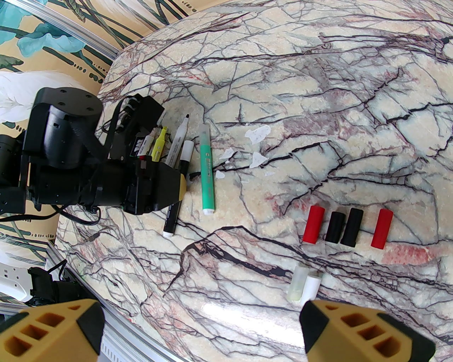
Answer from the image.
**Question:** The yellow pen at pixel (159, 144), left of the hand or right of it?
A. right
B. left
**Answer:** B.

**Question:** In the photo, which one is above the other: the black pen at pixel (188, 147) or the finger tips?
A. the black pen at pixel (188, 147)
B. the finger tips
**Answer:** A.

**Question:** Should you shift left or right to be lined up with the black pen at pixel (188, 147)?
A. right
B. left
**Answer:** B.

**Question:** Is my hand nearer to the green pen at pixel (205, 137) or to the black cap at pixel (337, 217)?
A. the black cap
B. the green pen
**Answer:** A.

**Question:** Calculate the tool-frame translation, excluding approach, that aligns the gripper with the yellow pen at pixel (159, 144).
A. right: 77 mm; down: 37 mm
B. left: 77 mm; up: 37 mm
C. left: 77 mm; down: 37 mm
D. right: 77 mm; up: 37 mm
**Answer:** C.

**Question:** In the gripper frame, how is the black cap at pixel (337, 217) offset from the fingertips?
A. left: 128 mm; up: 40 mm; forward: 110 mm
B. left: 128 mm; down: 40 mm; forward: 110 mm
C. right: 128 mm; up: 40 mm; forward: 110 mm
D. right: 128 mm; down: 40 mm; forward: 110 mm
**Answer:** D.

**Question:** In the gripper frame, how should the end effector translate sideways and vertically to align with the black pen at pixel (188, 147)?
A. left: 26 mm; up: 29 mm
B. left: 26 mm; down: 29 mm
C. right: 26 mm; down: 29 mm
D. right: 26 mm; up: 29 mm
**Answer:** B.

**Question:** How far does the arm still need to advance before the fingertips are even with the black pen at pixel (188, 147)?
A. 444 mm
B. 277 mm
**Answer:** B.

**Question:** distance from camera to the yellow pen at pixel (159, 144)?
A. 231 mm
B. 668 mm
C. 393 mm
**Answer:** C.

